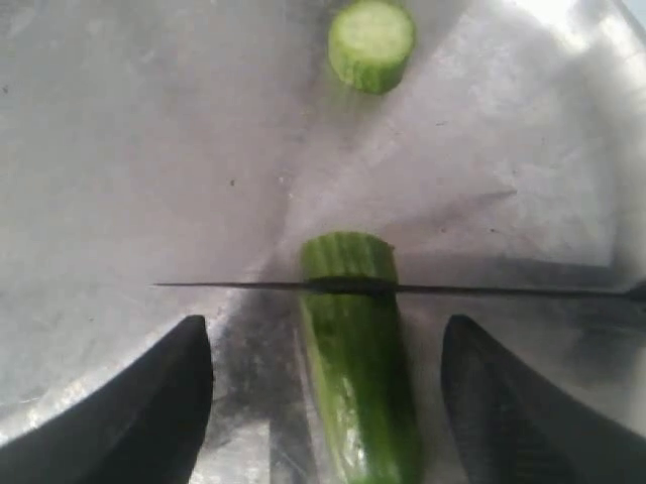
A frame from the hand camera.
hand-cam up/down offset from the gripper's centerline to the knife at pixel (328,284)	0.009 meters up
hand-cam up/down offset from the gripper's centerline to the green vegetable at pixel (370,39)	0.070 meters up
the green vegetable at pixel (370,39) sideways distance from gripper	0.013 meters to the right
